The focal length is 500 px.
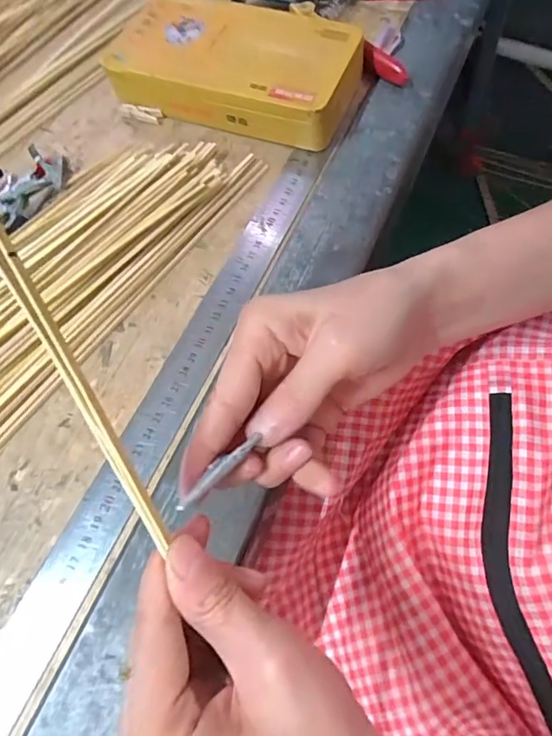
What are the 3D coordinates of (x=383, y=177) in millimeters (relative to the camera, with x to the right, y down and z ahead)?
(81, -142, 344)

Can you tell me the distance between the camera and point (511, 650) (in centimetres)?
28.6

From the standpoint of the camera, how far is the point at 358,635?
341 mm

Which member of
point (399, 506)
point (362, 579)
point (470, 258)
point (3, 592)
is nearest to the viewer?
point (470, 258)

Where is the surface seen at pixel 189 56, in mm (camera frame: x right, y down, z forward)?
(-63, -241, 368)

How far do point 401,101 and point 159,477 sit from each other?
329mm

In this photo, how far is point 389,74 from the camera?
1.230ft

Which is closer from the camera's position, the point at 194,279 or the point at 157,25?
the point at 194,279

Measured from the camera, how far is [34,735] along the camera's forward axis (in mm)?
253

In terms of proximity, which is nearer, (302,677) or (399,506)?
(302,677)

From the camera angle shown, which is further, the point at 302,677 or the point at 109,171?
the point at 109,171

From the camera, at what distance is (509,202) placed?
117.7cm

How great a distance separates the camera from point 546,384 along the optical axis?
0.305 m

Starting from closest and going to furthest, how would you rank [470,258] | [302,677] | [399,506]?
[302,677] → [470,258] → [399,506]

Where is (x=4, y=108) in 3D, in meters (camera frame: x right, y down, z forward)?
(-0.216, -0.216, 0.418)

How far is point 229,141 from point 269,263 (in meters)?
0.121

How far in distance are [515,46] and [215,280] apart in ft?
3.016

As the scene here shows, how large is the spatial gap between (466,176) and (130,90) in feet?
3.284

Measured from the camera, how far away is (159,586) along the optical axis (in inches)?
7.85

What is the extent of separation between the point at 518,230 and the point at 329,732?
0.245m

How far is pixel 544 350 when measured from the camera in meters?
0.314

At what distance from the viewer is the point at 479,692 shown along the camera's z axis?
0.955ft

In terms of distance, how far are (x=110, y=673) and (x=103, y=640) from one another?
0.014 meters
